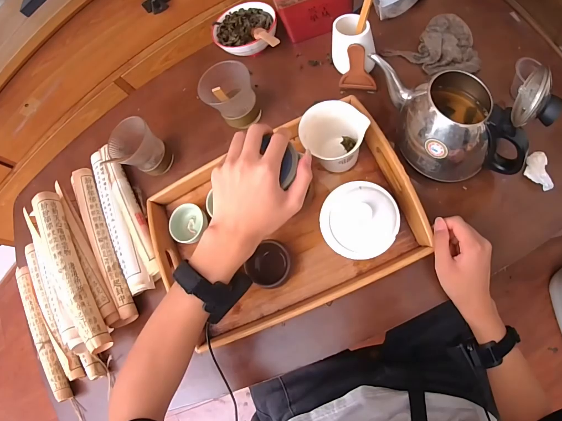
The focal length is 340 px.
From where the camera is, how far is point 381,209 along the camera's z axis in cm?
38.5

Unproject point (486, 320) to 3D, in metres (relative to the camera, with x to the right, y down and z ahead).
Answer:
(0.253, 0.130, 0.348)

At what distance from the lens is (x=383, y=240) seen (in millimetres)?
382

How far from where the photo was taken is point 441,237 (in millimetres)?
383

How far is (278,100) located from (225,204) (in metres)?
0.269

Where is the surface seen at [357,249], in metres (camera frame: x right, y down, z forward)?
(0.088, 0.044, 0.384)

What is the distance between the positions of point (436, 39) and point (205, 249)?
0.468m

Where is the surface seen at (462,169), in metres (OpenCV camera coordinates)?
(0.238, -0.059, 0.405)

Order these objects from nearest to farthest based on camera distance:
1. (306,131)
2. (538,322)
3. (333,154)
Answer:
(306,131), (333,154), (538,322)

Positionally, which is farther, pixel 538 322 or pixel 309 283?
pixel 538 322

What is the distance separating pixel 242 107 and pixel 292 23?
0.178m

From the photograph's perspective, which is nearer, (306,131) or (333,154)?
(306,131)

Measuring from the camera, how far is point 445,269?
14.82 inches

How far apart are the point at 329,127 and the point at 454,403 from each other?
1.428 feet

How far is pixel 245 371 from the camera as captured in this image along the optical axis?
17.83 inches

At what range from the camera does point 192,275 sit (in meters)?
0.337

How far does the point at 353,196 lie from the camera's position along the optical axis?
1.302 ft

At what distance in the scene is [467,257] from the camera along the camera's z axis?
0.357 metres

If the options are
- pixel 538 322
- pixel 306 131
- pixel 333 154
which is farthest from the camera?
pixel 538 322

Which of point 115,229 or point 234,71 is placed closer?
point 234,71

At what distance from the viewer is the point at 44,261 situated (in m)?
0.482

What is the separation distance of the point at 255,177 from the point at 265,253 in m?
0.144

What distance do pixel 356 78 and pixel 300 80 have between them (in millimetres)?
106
